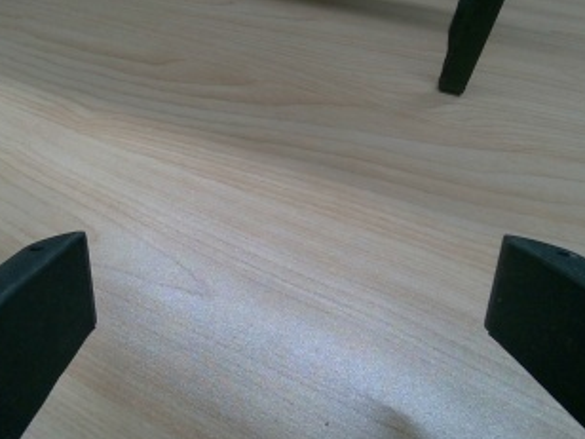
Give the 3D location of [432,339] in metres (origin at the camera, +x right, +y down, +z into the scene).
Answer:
(0.046, 0.040, 0.144)

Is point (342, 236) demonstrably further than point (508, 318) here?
Yes

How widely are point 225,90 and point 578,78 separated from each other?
226 millimetres

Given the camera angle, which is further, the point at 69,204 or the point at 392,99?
the point at 392,99

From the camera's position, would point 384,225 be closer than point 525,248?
No

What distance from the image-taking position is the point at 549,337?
81 mm

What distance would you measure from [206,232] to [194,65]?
13.7 cm

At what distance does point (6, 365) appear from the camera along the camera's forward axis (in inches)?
2.29

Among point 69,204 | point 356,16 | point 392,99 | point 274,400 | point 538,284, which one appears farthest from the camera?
point 356,16

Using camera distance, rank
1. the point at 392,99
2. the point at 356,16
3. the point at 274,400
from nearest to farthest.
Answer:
the point at 274,400 → the point at 392,99 → the point at 356,16

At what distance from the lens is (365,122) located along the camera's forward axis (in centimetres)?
22.7

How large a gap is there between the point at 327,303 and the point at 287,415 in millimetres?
41

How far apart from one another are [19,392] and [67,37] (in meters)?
0.29

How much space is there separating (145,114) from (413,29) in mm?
218

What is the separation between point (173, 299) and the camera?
143 mm

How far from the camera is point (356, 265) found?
162 mm

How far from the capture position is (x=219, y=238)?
0.16 m

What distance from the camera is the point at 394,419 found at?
0.408 feet

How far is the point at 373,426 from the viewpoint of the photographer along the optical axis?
4.82 inches

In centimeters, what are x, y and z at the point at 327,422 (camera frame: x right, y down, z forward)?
(1.0, 5.9, 12.2)

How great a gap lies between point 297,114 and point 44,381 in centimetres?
18.6

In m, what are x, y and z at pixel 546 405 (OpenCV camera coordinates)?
(0.076, 0.056, 0.132)

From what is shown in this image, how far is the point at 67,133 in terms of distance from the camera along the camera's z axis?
200 mm
